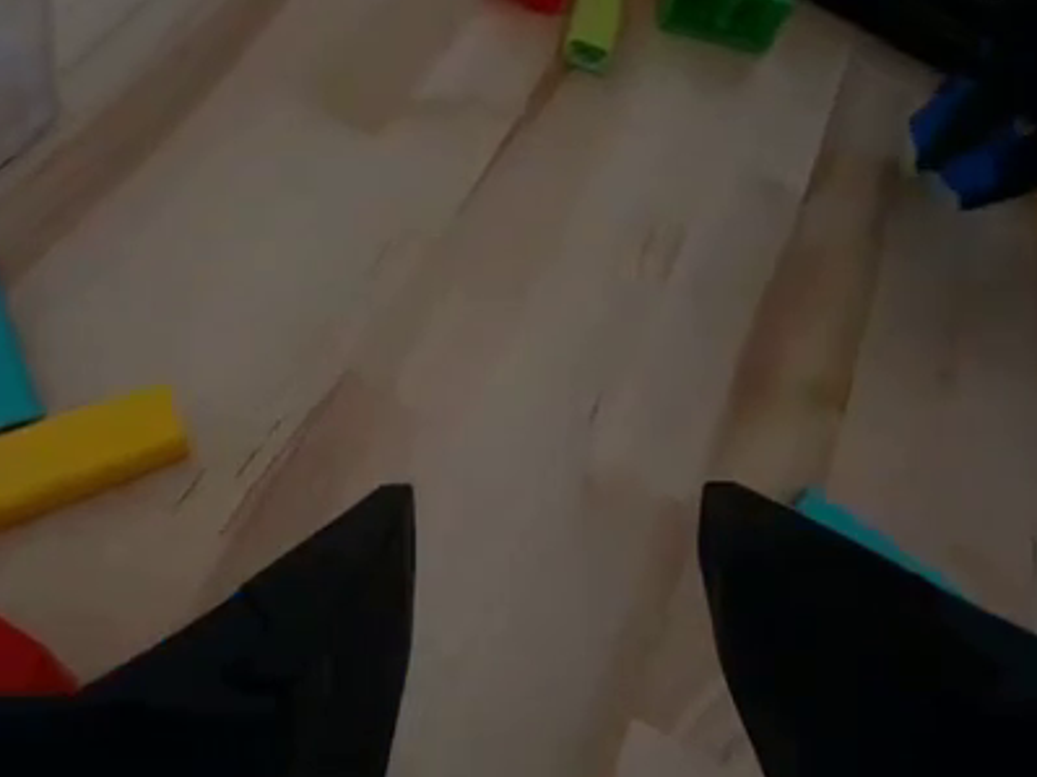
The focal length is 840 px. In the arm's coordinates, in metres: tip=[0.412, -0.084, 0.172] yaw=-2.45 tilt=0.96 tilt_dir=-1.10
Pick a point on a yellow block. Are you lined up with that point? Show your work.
Yellow block: pixel (50, 463)
Where the gripper would land if lowered straight down: (351, 746)
Error right in the picture ≈ -0.098 m
Error up in the picture ≈ 0.070 m
Picture right, in the arm's axes = (cos(yaw), sin(yaw)) = (cos(-2.45), sin(-2.45)) = (-0.770, -0.638)
Picture up, in the arm's axes = (-sin(yaw), cos(yaw)) = (0.638, -0.770)
Move = error right × picture right + error up × picture up = -0.098 × (-0.770, -0.638) + 0.070 × (0.638, -0.770) = (0.120, 0.009) m
Target = tip + move = (0.412, -0.084) + (0.120, 0.009) = (0.532, -0.075) m
Distance to move = √(0.120² + 0.009²) = 0.120 m
Lined up (within 0.02 m)? 0.120 ≥ 0.02, so no
